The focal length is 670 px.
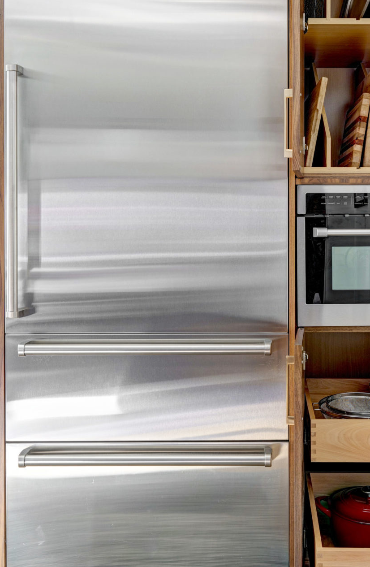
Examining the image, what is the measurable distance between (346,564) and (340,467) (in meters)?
0.68

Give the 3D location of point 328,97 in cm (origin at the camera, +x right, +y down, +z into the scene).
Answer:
(53, -68, 239)

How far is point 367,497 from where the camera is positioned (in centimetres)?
212

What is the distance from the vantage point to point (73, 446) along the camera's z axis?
2.13 metres

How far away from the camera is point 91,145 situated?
200cm

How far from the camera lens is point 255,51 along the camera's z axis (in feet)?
6.40

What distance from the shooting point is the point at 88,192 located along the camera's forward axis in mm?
2013

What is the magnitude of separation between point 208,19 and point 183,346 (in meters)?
0.99

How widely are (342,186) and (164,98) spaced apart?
2.02 ft

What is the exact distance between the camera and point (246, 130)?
6.48 ft

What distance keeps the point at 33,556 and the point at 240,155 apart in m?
1.39

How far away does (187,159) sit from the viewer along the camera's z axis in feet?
6.54

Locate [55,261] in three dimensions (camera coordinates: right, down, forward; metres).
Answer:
(-0.40, -0.07, 2.04)

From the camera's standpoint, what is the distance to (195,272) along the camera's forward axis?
6.68ft

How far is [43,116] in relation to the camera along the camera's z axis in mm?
1999

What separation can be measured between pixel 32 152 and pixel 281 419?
3.68 ft

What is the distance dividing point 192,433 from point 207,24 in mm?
1250

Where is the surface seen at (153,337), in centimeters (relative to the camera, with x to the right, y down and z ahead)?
(-9, 16, 207)
